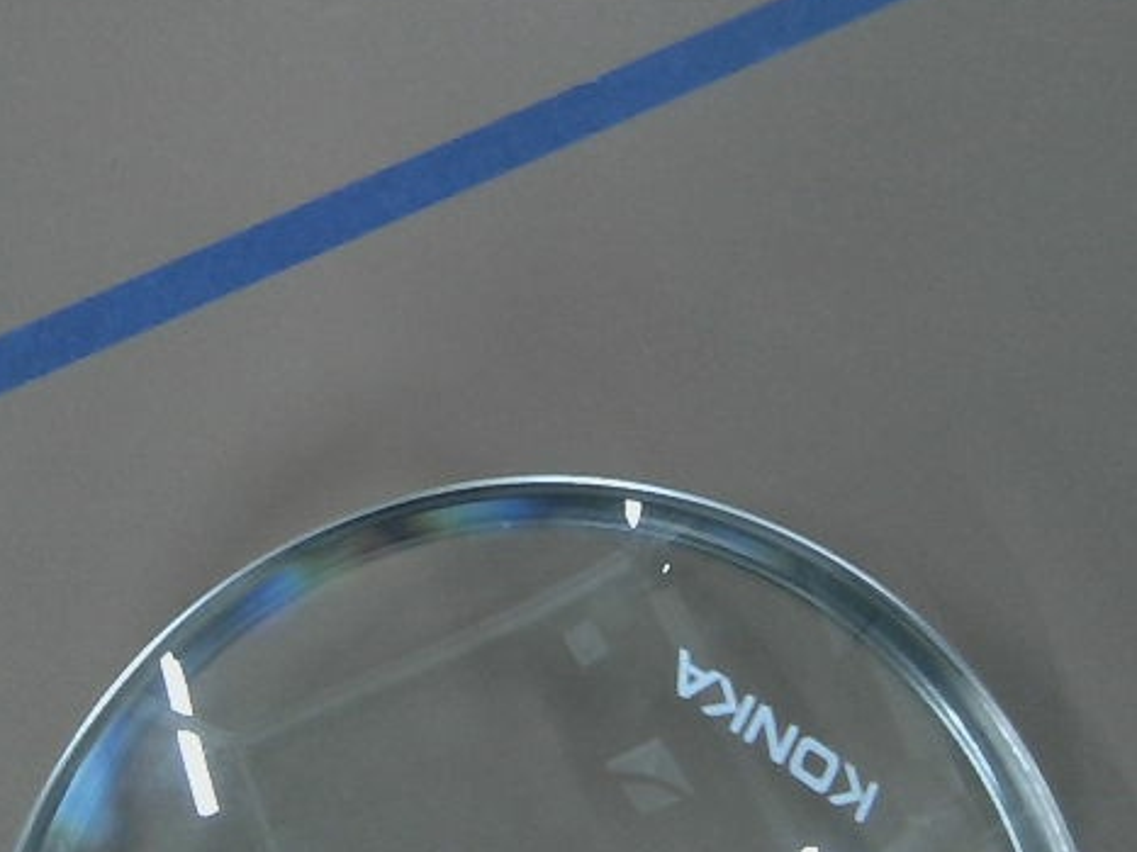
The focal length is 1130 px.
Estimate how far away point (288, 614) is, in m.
0.204
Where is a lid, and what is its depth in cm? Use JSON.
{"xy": [546, 733], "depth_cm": 20.4}
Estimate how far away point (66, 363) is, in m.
0.212
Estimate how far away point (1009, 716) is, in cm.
21.6
